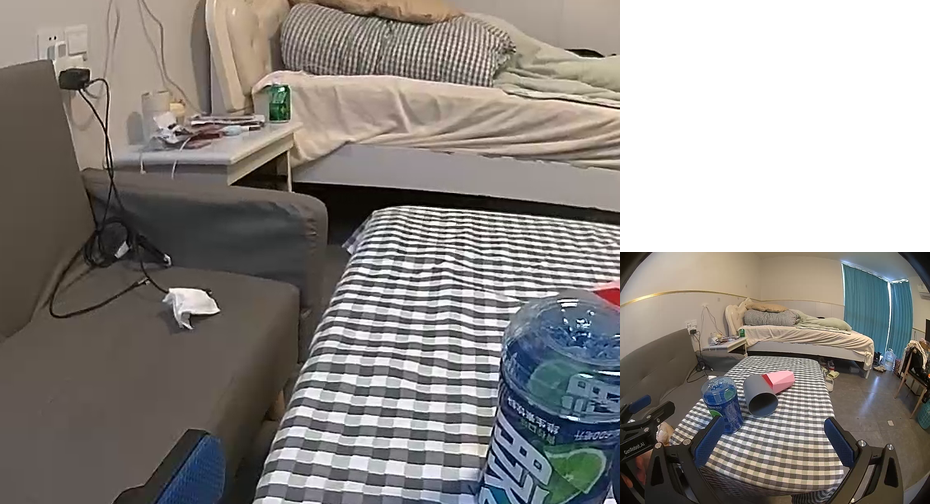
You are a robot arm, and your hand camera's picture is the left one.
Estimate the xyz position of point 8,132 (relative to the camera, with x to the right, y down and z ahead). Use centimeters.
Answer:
(-57.7, -22.8, 81.7)

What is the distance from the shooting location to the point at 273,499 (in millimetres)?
241

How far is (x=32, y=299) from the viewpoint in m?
0.849

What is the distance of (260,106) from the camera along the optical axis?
167.5 centimetres

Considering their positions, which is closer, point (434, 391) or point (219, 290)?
point (434, 391)

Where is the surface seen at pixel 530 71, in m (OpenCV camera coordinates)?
(0.864, -0.758, 1.835)

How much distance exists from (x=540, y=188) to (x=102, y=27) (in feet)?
4.415

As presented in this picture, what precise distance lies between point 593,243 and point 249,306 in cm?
54.6

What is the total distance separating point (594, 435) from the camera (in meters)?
0.161

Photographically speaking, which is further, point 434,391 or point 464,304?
point 464,304

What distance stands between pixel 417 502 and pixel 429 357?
13.2cm

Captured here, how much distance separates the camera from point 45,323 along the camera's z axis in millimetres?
815

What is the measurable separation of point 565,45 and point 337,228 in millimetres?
1927

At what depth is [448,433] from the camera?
0.278 meters

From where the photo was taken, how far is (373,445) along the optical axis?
0.897 ft

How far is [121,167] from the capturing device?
125.2 cm

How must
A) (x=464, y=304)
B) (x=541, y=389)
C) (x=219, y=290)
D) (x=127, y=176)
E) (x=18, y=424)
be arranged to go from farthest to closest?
(x=127, y=176)
(x=219, y=290)
(x=18, y=424)
(x=464, y=304)
(x=541, y=389)

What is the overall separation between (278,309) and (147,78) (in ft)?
3.009

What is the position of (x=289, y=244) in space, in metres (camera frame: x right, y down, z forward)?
(-0.037, -0.013, 0.921)

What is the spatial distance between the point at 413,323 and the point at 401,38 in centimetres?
151.5

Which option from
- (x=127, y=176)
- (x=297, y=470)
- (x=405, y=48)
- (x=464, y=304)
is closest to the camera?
(x=297, y=470)

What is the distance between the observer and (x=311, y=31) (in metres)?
1.738

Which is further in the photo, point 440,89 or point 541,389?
point 440,89
